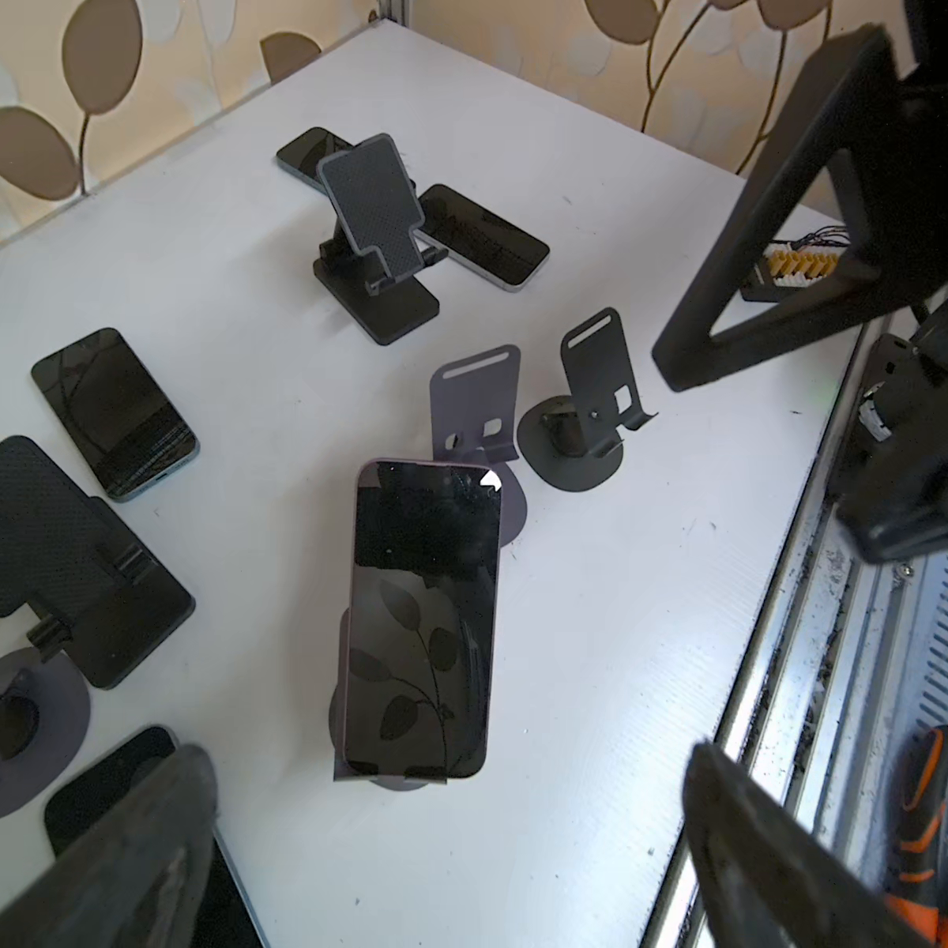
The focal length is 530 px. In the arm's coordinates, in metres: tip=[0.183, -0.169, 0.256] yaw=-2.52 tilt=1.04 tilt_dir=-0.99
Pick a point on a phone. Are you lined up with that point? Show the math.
Phone: pixel (134, 439)
Spot straight below the gripper: (428, 811)
Error right in the image ≈ -0.225 m
Error up in the image ≈ 0.225 m
Image right, in the arm's axes = (cos(yaw), sin(yaw)) = (cos(-2.52), sin(-2.52)) = (-0.813, -0.582)
Image up, in the arm's axes = (-sin(yaw), cos(yaw)) = (0.582, -0.813)
Move = error right × image right + error up × image up = -0.225 × (-0.813, -0.582) + 0.225 × (0.582, -0.813) = (0.314, -0.052) m
Target = tip + move = (0.183, -0.169) + (0.314, -0.052) = (0.497, -0.221) m
Distance to move = √(0.314² + (-0.052)²) = 0.318 m
Lined up (within 0.02 m)? 0.318 ≥ 0.02, so no
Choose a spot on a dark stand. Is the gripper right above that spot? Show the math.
Dark stand: pixel (598, 366)
Spot straight below the gripper: (428, 811)
Error right in the image ≈ 0.110 m
Error up in the image ≈ 0.239 m
Image right, in the arm's axes = (cos(yaw), sin(yaw)) = (cos(-2.52), sin(-2.52)) = (-0.813, -0.582)
Image up, in the arm's axes = (-sin(yaw), cos(yaw)) = (0.582, -0.813)
Move = error right × image right + error up × image up = 0.110 × (-0.813, -0.582) + 0.239 × (0.582, -0.813) = (0.050, -0.258) m
Target = tip + move = (0.183, -0.169) + (0.050, -0.258) = (0.233, -0.427) m
Distance to move = √(0.050² + (-0.258)²) = 0.263 m
Lined up (within 0.02 m)? 0.263 ≥ 0.02, so no
